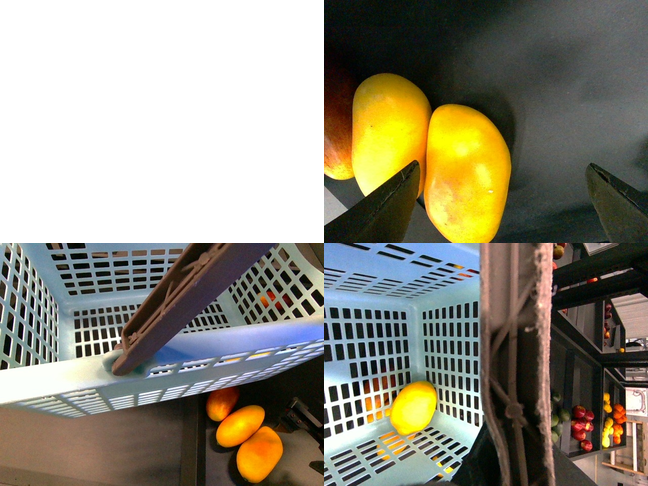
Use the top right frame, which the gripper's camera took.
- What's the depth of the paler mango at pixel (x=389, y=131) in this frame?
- 4.9 inches
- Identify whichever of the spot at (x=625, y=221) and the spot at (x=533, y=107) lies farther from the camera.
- the spot at (x=533, y=107)
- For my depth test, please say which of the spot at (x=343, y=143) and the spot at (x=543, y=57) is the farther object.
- the spot at (x=343, y=143)
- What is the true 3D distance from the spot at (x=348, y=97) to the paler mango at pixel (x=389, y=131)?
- 2.4 inches
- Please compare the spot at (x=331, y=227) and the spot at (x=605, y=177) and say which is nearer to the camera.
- the spot at (x=331, y=227)
